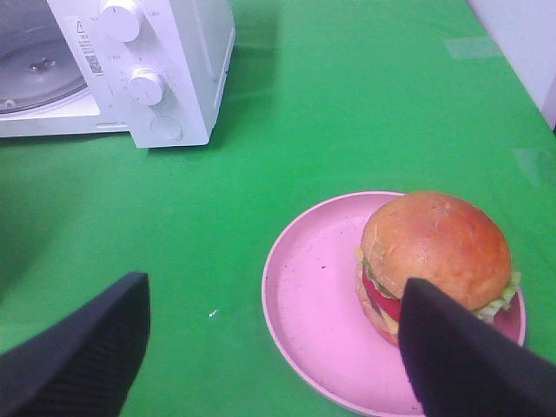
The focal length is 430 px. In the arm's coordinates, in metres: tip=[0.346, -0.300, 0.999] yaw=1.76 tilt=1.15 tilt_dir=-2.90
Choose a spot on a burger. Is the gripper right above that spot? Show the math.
Burger: at (434, 260)
Going straight down, the gripper lands: below the picture
Gap right in the picture ≈ 0.087 m
Gap up in the picture ≈ 0.097 m
Picture right, in the arm's axes = (cos(yaw), sin(yaw)) = (cos(1.76), sin(1.76)) = (-0.188, 0.982)
Picture up, in the arm's axes = (-sin(yaw), cos(yaw)) = (-0.982, -0.188)
Move = gap right · picture right + gap up · picture up = 0.087 · (-0.188, 0.982) + 0.097 · (-0.982, -0.188) = (-0.112, 0.067) m
Target = tip + move = (0.346, -0.300) + (-0.112, 0.067) = (0.234, -0.233) m
Length of the move = √((-0.112)² + 0.067²) = 0.131 m
Lined up (within 0.02 m)? 0.131 ≥ 0.02, so no
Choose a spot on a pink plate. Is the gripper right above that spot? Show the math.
Pink plate: at (314, 303)
Going straight down, the gripper lands: below the picture
Gap right in the picture ≈ 0.011 m
Gap up in the picture ≈ 0.135 m
Picture right, in the arm's axes = (cos(yaw), sin(yaw)) = (cos(1.76), sin(1.76)) = (-0.188, 0.982)
Picture up, in the arm's axes = (-sin(yaw), cos(yaw)) = (-0.982, -0.188)
Move = gap right · picture right + gap up · picture up = 0.011 · (-0.188, 0.982) + 0.135 · (-0.982, -0.188) = (-0.135, -0.015) m
Target = tip + move = (0.346, -0.300) + (-0.135, -0.015) = (0.211, -0.315) m
Length of the move = √((-0.135)² + (-0.015)²) = 0.136 m
Lined up (within 0.02 m)? 0.136 ≥ 0.02, so no
